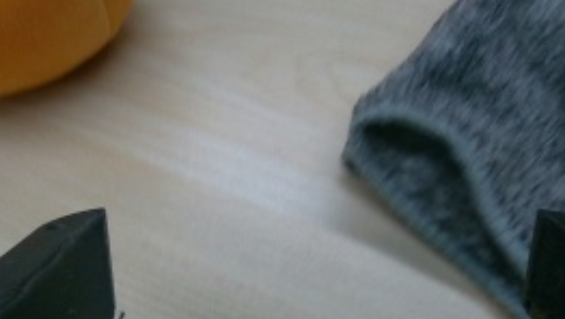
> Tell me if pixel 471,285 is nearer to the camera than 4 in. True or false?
false
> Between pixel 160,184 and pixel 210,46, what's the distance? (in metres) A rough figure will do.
roughly 0.07 m
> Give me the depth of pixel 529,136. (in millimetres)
roughly 142 mm
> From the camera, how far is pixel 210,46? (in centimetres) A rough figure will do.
roughly 20 cm
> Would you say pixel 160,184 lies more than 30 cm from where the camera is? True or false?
false
